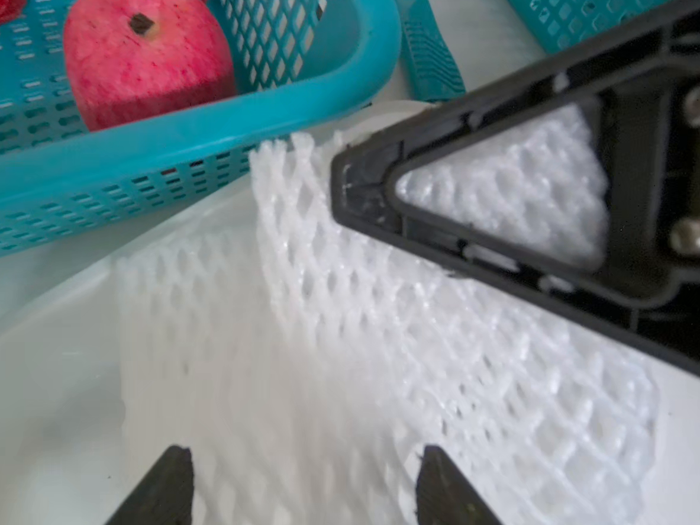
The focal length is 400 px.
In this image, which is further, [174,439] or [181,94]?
[181,94]

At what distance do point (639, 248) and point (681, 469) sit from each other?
202 millimetres

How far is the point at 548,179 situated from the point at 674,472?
212mm

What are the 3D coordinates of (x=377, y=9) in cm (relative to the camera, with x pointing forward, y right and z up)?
(12.8, 0.8, 7.8)

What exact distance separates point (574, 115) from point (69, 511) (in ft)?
0.70

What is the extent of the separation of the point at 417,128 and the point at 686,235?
5.6 centimetres

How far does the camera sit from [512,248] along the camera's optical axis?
9.5 cm

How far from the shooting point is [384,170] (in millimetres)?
96

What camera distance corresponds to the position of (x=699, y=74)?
77 mm

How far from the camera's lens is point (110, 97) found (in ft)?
0.46

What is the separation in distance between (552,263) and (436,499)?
5.3 cm

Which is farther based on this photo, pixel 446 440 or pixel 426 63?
pixel 426 63

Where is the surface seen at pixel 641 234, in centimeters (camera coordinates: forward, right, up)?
(9.0, 6.0, 0.6)

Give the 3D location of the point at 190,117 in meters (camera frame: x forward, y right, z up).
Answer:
(0.101, -0.043, 0.037)

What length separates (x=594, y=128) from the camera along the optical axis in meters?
0.09

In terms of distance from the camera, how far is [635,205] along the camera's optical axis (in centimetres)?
8.9

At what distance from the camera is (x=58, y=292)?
118 mm

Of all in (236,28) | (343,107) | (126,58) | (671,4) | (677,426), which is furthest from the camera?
(677,426)

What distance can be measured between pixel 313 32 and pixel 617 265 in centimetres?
12.5

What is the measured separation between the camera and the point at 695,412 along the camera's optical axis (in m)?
0.24

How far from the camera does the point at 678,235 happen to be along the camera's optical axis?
87mm

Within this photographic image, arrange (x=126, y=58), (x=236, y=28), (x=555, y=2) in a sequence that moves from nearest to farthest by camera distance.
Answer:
(x=126, y=58)
(x=236, y=28)
(x=555, y=2)
